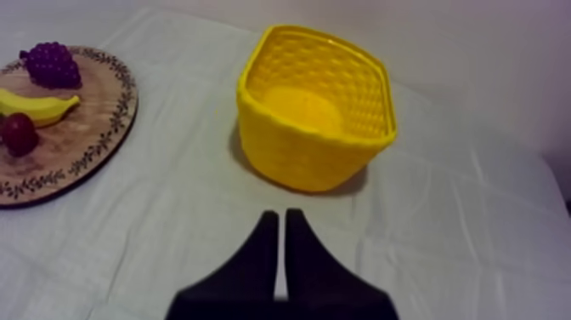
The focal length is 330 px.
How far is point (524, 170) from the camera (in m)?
0.593
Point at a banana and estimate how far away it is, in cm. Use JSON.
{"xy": [44, 109], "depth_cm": 32.5}
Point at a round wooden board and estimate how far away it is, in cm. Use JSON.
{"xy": [80, 141], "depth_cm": 34.2}
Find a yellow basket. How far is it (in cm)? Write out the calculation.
Pixel: (308, 135)
Endpoints: (240, 80), (387, 145)
Apparent size = √((387 − 240)² + (145 − 80)²) = 161 px
True size ≈ 16.3 cm
Distance from the camera = focal length × true size / apparent size = 330 × 16.3 / 161 = 33.4 cm
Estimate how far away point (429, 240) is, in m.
0.402
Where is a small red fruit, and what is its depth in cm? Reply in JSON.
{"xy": [20, 138], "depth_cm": 29.2}
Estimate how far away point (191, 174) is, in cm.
36.7
